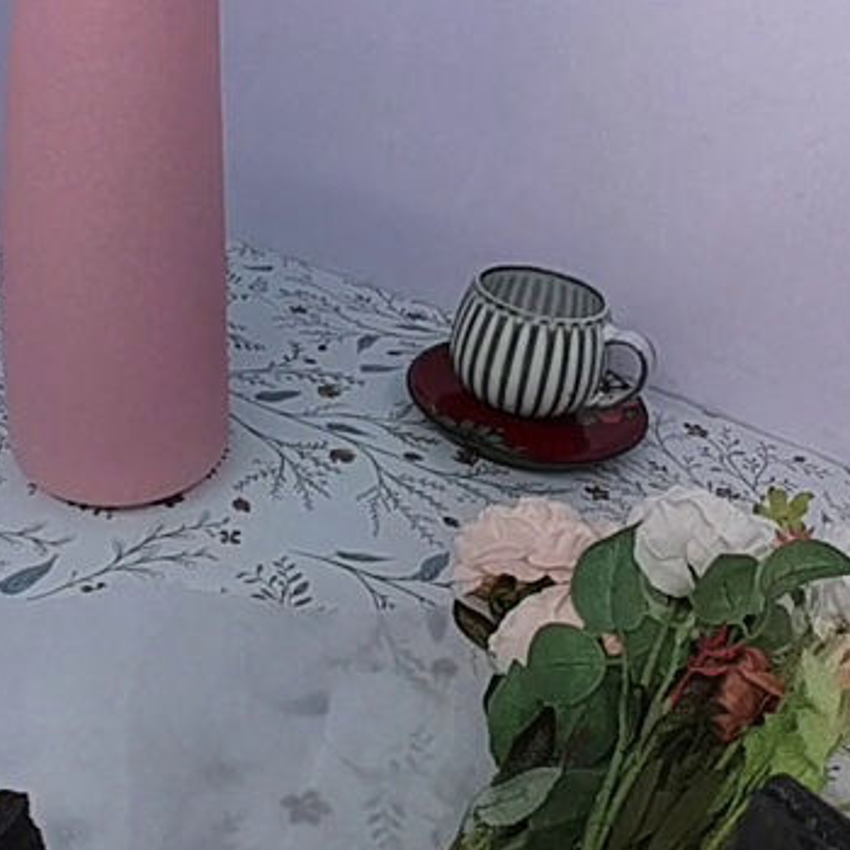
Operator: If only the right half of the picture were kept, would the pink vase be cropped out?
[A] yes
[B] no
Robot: A
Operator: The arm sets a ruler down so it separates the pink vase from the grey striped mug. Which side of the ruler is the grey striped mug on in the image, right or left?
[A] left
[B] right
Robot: B
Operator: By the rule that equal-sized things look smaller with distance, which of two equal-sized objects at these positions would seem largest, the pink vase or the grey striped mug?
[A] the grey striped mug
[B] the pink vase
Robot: B
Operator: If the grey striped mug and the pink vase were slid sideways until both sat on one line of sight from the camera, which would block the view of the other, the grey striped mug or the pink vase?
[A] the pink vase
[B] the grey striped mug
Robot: A
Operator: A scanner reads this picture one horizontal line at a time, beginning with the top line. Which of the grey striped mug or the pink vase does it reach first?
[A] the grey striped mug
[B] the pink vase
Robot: B
